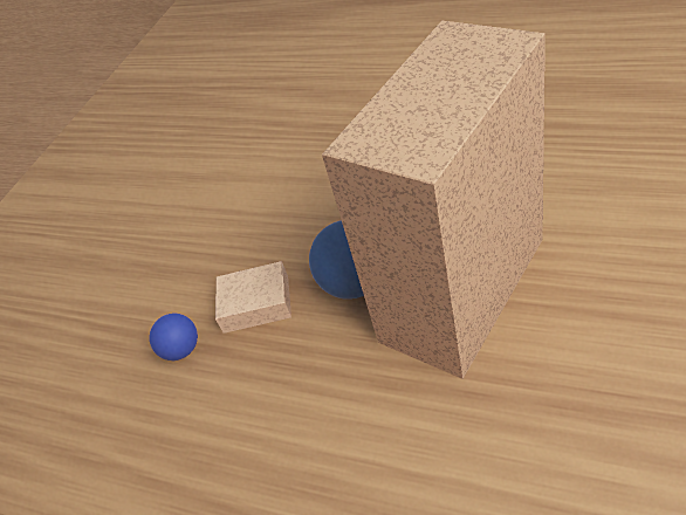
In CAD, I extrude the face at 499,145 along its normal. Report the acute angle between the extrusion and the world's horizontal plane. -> Around 0 deg.
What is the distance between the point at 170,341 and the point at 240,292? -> Around 7.3 centimetres.
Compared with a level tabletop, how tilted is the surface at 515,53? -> Around 0 deg.
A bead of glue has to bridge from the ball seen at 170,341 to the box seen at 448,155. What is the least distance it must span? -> Around 15.2 centimetres.
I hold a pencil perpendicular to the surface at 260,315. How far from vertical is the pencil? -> Around 89 deg.
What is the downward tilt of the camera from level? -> Around 47 deg.
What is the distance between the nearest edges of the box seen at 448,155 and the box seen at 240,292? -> Around 8.3 centimetres.
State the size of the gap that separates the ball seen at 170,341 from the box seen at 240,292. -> Around 1.8 centimetres.
